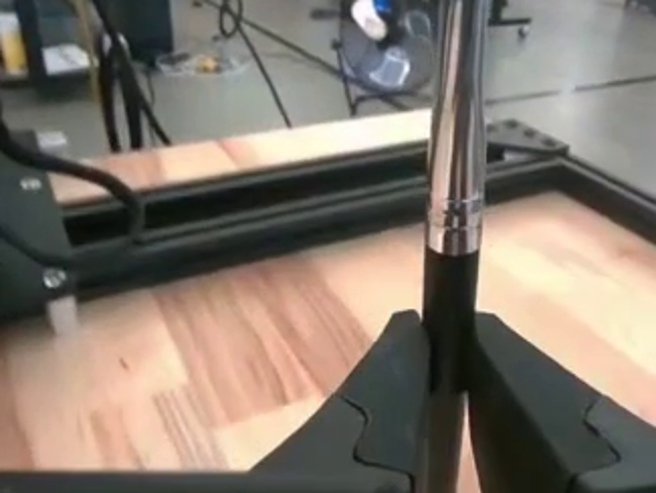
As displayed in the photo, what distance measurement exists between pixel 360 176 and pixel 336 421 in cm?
35.3

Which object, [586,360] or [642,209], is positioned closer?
[586,360]

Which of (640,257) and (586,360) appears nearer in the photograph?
(586,360)

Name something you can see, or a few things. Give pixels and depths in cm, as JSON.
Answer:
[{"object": "silver ferrule", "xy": [455, 225], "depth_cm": 9.2}]

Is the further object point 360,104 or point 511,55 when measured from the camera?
point 511,55

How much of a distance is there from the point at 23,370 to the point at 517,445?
0.818 feet

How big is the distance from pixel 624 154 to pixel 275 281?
2.665 meters

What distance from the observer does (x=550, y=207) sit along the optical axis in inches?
15.87

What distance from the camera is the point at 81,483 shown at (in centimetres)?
3.7

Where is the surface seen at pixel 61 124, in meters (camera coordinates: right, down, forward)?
(-1.034, -0.480, 2.633)

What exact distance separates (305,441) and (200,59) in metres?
3.724

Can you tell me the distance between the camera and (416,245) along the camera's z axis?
1.182 feet

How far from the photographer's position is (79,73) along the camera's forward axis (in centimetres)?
304.9

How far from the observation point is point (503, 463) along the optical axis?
0.257 ft

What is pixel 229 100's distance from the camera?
10.265 ft

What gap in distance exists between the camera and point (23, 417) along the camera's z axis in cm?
25.3

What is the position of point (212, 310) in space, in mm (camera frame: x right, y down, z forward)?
(-52, 29, 311)

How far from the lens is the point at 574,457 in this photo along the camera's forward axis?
0.196 ft
